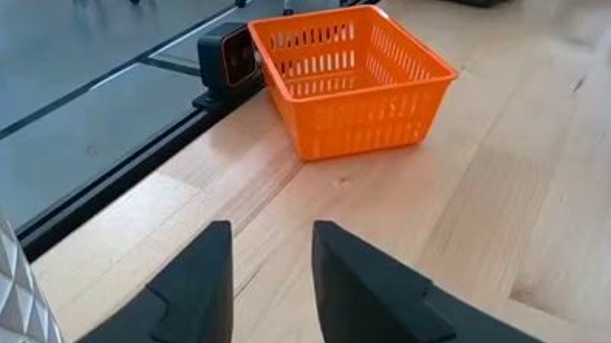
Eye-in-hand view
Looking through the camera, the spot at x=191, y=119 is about 401 millimetres away.
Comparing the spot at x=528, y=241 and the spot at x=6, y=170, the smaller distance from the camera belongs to the spot at x=528, y=241.
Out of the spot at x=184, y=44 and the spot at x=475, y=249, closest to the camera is the spot at x=475, y=249.
